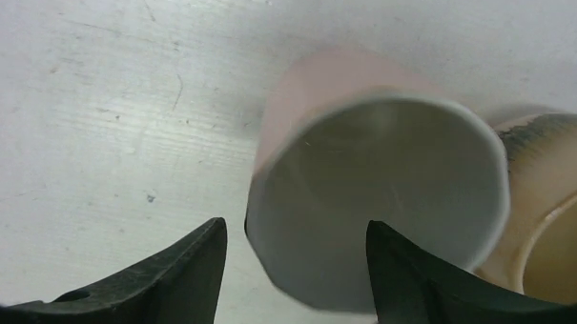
<question>Where in the image do you see a beige cup, and how far from the camera (in inches)? Not visible? Then just say 'can't see it'.</question>
<answer>[563, 191], 5.8 in</answer>
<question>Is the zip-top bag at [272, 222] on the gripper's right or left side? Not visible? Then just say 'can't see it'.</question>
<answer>can't see it</answer>
